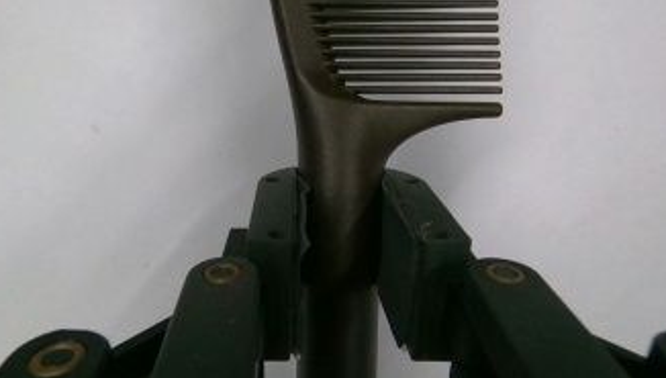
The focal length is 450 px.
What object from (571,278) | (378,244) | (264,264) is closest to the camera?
(264,264)

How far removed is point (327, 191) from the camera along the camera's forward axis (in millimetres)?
93

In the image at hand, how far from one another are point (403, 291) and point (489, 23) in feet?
0.188

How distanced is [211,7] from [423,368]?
0.138m

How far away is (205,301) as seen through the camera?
64 mm

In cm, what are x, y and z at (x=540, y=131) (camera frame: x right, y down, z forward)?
(6.7, -1.8, 14.9)

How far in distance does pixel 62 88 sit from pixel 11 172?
0.108 ft

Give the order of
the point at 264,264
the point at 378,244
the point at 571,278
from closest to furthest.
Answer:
the point at 264,264
the point at 378,244
the point at 571,278

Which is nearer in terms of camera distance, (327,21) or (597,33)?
(327,21)

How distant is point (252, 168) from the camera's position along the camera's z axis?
0.473 feet

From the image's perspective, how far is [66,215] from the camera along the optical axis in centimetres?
14.0

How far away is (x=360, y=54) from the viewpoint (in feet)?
0.301

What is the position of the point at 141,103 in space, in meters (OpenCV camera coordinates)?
(-0.065, -0.029, 0.147)

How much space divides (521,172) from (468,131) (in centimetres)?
2.1

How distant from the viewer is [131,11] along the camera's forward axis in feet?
0.502

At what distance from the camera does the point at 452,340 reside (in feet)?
0.253

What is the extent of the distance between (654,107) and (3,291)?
0.722 feet

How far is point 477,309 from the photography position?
6.8 cm

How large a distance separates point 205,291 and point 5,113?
0.424ft

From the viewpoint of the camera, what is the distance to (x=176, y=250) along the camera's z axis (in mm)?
139

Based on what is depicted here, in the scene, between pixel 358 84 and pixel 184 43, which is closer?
pixel 358 84

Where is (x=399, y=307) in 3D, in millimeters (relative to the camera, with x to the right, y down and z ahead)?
(12, 22, 83)

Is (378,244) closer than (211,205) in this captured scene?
Yes
